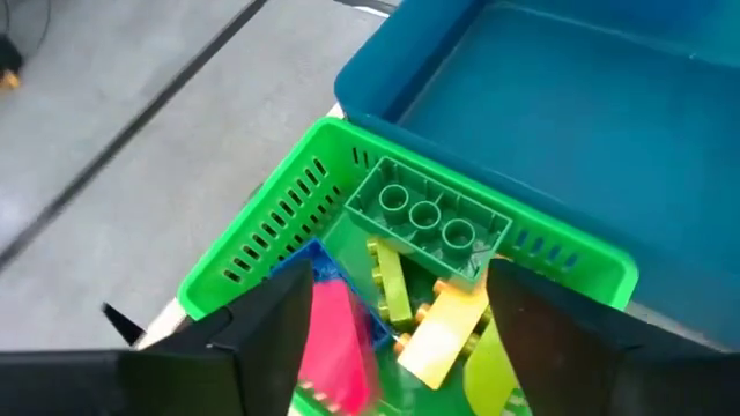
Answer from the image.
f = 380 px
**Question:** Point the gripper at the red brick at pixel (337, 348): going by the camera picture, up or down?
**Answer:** down

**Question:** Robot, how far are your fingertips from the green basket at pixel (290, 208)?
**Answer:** 103 mm

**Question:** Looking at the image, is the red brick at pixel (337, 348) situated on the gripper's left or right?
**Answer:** left

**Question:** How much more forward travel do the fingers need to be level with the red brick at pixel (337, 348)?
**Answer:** 17 mm

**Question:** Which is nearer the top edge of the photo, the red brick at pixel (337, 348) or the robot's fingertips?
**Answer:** the robot's fingertips

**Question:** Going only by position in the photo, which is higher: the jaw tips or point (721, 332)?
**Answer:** the jaw tips

